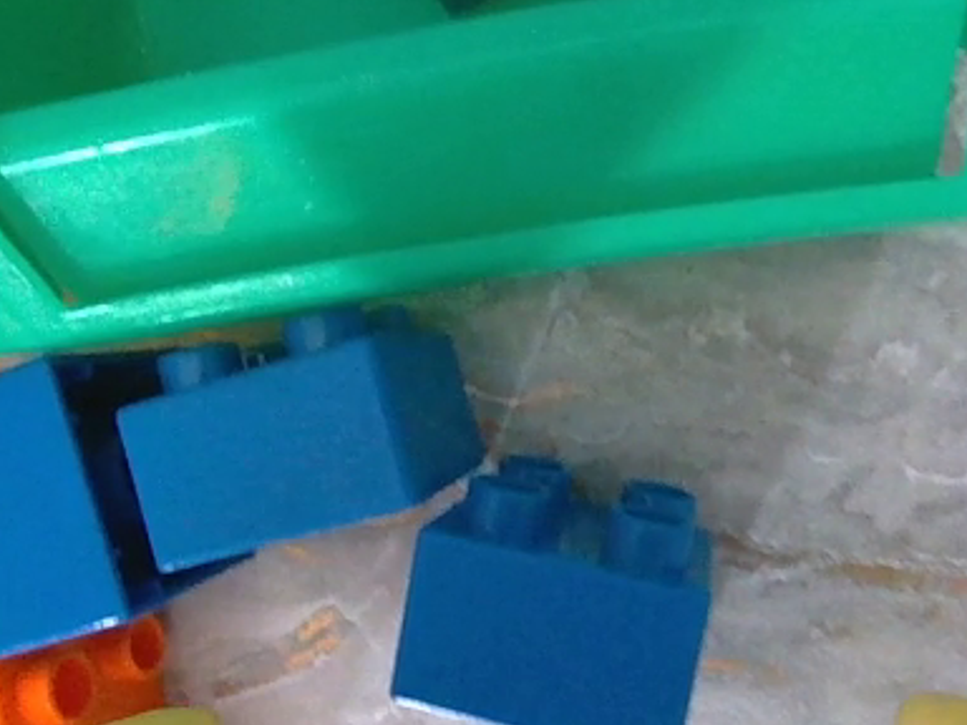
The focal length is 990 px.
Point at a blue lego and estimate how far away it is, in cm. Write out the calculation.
Pixel: (555, 623)
Opposite edges: (414, 571), (704, 634)
Apparent size = sqrt((704 - 414)**2 + (634 - 571)**2) = 297 px
True size ~ 3.1 cm
Distance = focal length * true size / apparent size = 990 * 3.1 / 297 = 10.3 cm
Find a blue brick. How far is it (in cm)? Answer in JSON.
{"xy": [336, 434], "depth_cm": 10.4}
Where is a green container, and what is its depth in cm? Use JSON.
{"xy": [101, 56], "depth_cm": 12.1}
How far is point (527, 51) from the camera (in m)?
0.084
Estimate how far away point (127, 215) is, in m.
0.094
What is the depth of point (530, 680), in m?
0.103
